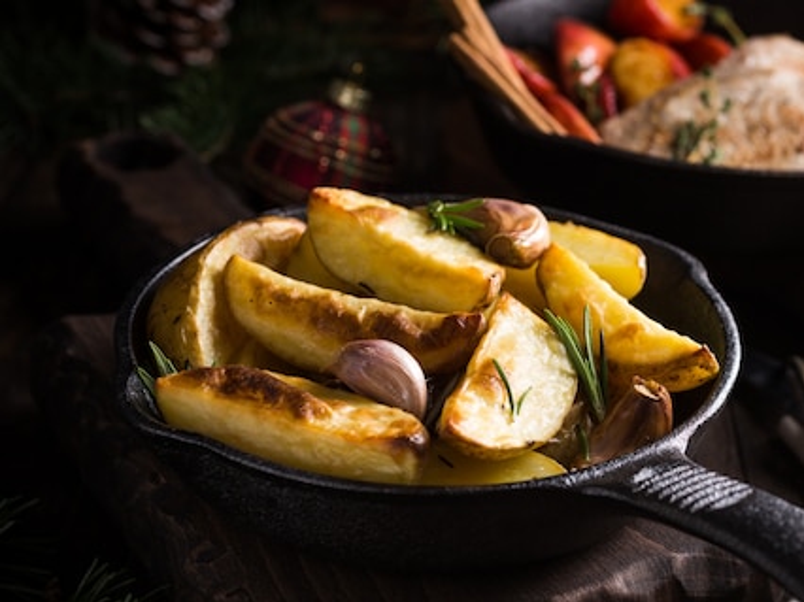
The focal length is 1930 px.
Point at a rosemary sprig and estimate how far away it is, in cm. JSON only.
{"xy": [586, 359], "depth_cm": 54.2}
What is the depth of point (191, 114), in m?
0.84
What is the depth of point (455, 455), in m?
0.50
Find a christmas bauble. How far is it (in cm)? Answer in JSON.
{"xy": [321, 146], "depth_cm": 78.1}
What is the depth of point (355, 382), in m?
0.51
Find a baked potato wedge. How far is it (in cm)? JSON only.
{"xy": [295, 423], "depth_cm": 48.9}
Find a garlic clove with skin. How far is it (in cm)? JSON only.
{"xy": [502, 229], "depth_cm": 56.1}
